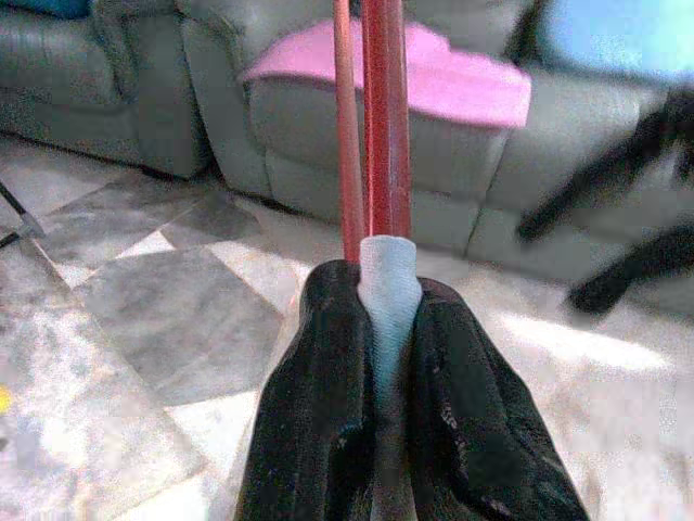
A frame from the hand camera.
In the comparison between the surface at (31, 267) and the surface at (383, 220), the closer to the camera is the surface at (383, 220).
The distance separating the surface at (150, 472) and the surface at (208, 388) is roughly 17 cm.
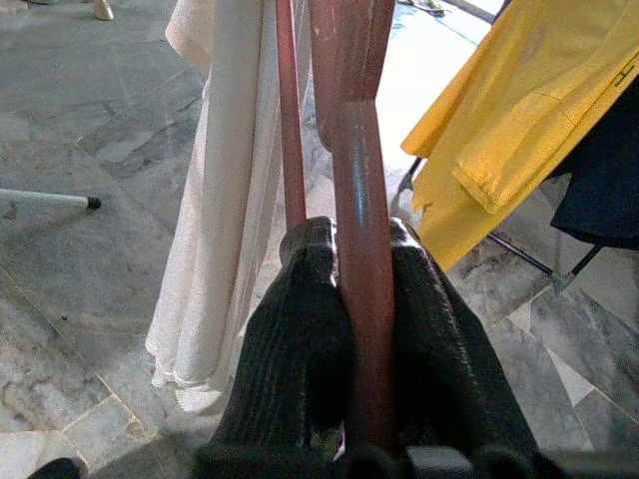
In the comparison between the surface at (27, 173) and the surface at (517, 35), the closer to the camera is the surface at (517, 35).
The distance separating the surface at (367, 356) and the surface at (575, 128) is roughly 57 cm.
